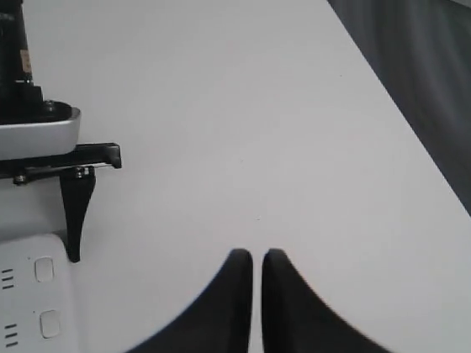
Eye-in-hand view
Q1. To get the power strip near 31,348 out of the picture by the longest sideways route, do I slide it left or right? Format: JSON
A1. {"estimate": "right"}

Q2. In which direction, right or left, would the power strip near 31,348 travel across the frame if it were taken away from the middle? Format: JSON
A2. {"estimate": "left"}

